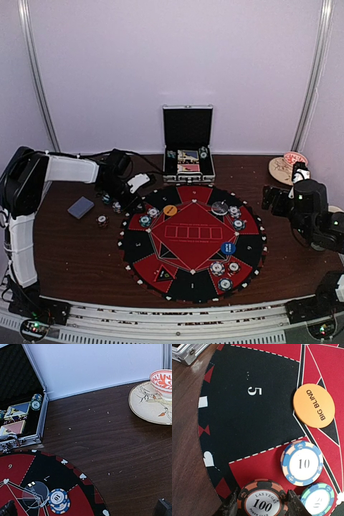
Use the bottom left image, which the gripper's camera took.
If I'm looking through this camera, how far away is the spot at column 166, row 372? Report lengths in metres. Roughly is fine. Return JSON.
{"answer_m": 0.42}

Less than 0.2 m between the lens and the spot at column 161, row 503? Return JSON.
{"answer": true}

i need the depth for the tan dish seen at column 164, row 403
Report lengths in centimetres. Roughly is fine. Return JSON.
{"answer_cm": 41}

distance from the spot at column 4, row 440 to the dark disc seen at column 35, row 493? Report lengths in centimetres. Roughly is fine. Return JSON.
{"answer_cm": 19}

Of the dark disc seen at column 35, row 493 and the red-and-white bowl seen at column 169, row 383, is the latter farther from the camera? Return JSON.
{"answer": true}

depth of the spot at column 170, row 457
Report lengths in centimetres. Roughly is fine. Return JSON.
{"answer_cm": 30}

